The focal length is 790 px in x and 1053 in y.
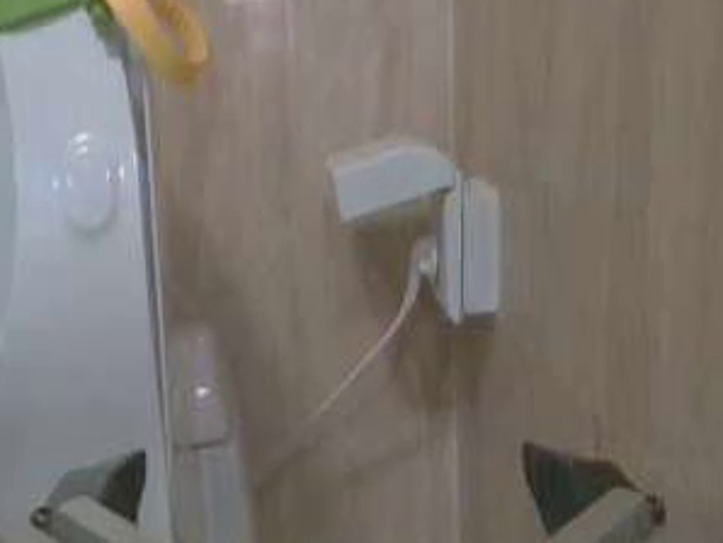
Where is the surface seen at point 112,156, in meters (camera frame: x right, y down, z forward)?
(-0.158, -0.055, 0.492)

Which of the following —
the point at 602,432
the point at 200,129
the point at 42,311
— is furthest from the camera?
the point at 200,129

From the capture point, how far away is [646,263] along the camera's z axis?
514mm

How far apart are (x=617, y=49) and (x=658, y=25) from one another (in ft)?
0.168

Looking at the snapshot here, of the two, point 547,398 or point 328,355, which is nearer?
point 547,398

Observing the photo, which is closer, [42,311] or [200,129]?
[42,311]

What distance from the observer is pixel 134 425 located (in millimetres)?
488

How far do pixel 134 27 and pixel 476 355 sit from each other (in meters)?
0.491

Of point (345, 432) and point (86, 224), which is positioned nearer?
point (86, 224)

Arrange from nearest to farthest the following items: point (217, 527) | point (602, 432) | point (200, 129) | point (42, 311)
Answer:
point (42, 311) < point (602, 432) < point (217, 527) < point (200, 129)

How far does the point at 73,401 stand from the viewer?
481 millimetres

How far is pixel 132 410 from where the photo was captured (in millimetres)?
487

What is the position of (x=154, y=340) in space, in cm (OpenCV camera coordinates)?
(-12.9, 3.2, 48.7)

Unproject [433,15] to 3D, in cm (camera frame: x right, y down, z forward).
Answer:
(8.1, -21.7, 89.4)

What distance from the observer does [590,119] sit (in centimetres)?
58.3

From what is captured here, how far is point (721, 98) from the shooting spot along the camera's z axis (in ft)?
1.423

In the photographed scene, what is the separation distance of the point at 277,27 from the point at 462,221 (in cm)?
27.4

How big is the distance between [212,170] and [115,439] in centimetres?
42.2

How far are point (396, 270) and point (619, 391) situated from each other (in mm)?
396

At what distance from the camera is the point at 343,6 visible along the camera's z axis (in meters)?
0.881

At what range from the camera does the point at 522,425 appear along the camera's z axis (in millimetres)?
727

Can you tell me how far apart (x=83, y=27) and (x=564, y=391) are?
41.4cm

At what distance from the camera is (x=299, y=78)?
34.66 inches
